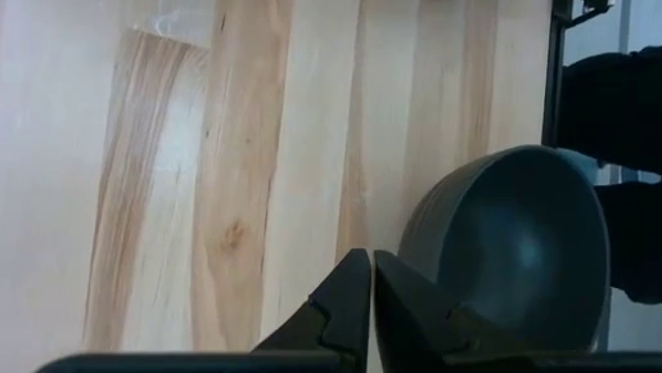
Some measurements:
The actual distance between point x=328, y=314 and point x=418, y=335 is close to 1.5cm.
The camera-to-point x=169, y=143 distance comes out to 21.1cm.
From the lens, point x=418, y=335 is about 6.5cm away.
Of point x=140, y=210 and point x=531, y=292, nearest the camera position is point x=140, y=210.
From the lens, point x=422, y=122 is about 28.9cm away.
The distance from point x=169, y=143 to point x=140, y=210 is 3.6cm.
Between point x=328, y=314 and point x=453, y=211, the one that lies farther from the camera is point x=453, y=211.
